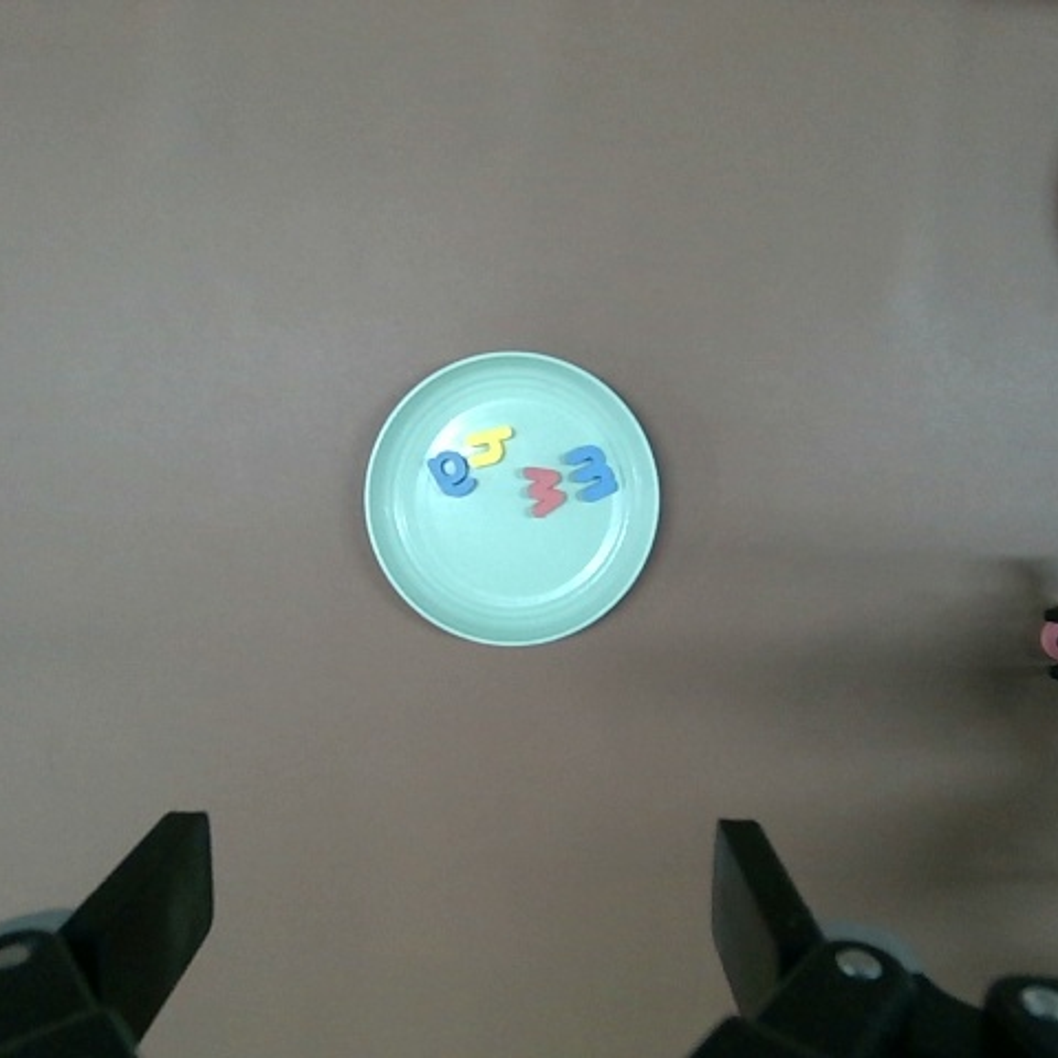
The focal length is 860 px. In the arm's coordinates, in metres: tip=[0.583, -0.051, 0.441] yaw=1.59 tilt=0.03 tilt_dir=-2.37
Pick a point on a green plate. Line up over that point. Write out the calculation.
Green plate: at (508, 556)
Spot straight below the gripper: (517, 585)
Offset right in the picture: about -0.006 m
Offset up in the picture: about 0.020 m
Picture right, in the arm's axes = (cos(yaw), sin(yaw)) = (cos(1.59), sin(1.59)) = (-0.019, 1.000)
Picture up, in the arm's axes = (-sin(yaw), cos(yaw)) = (-1.000, -0.019)
Move = offset right * picture right + offset up * picture up = -0.006 * (-0.019, 1.000) + 0.020 * (-1.000, -0.019) = (-0.020, -0.006) m
Goal = tip + move = (0.583, -0.051) + (-0.020, -0.006) = (0.563, -0.057) m
Length of the move = sqrt((-0.020)^2 + (-0.006)^2) = 0.021 m
Lined up before the move (within 0.02 m)? 0.021 >= 0.02, so no
